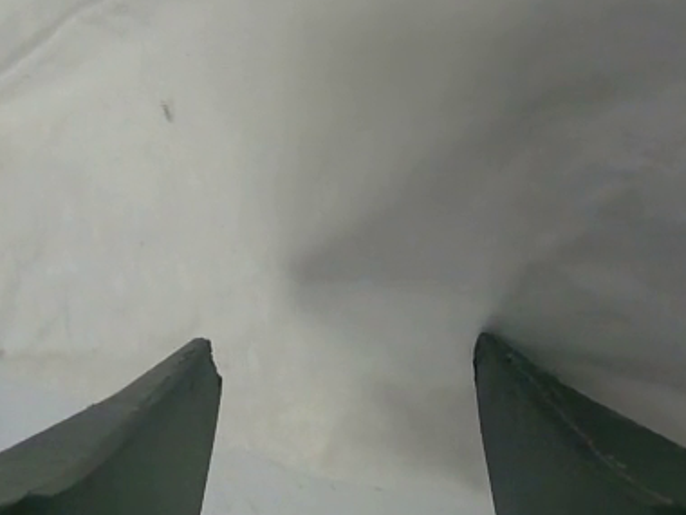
**What's the camera's distance to point (459, 100)?
A: 22.4 centimeters B: 13.1 centimeters C: 38.6 centimeters**
B

**Estimate the distance from the camera to point (531, 28).
A: 5.6 centimeters B: 11.7 centimeters C: 24.5 centimeters D: 2.7 centimeters**
B

**I need to know: is point (547, 224) over 9 centimeters from the camera?
A: No B: Yes**
B

**How much more remote from the camera is point (161, 13) than point (648, 98)?
A: 1.5 centimeters B: 3.2 centimeters C: 14.2 centimeters D: 6.8 centimeters**
D

**How far apart, point to point, are point (547, 224) and point (161, 13)?
A: 17.6 centimeters B: 6.9 centimeters C: 11.0 centimeters**
C

**How far into the scene is point (71, 230), counting from the camera?
A: 120.4 centimeters B: 54.8 centimeters C: 24.9 centimeters**
C

